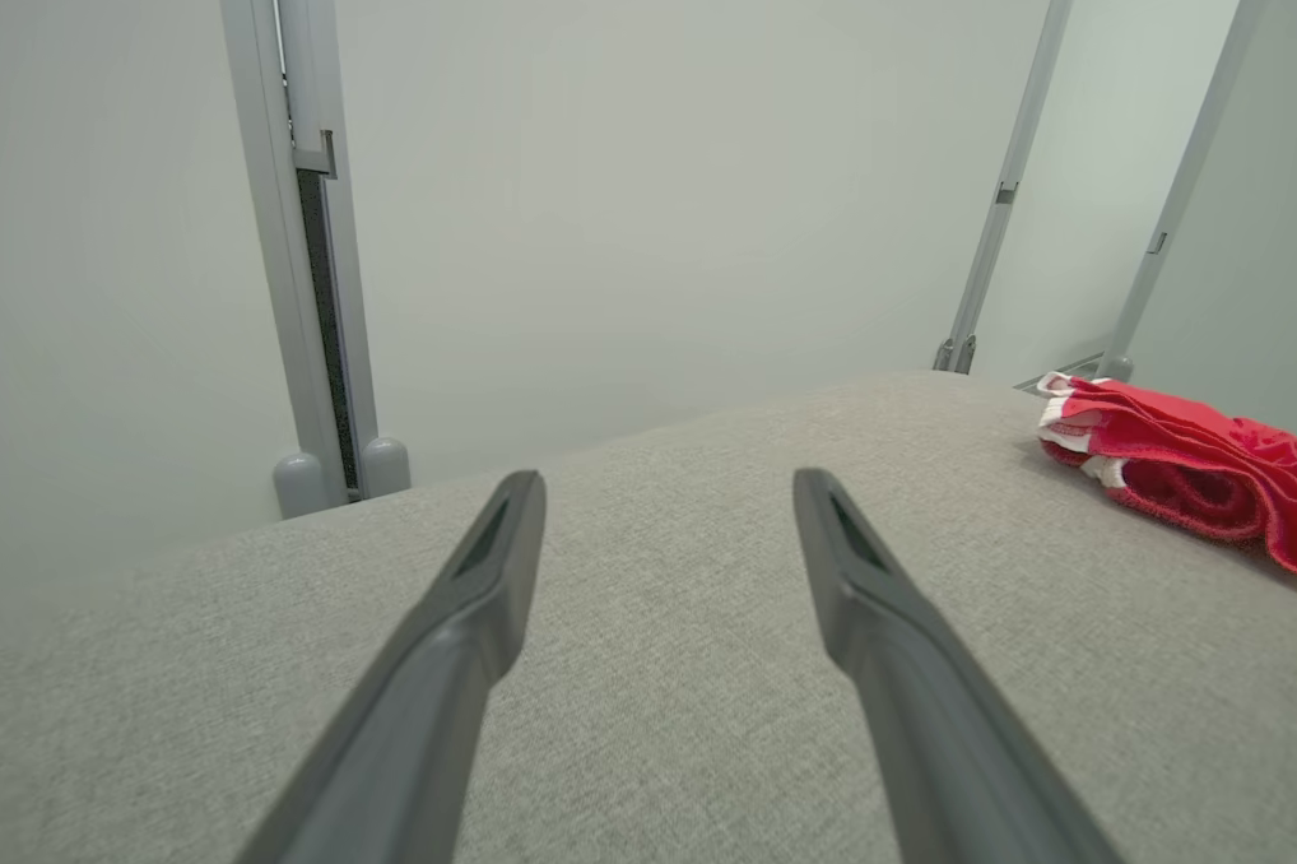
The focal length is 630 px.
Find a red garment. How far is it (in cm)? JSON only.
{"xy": [1213, 470], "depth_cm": 30.2}
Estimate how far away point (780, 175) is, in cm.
75.1
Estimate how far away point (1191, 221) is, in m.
0.96
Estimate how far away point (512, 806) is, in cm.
16.0
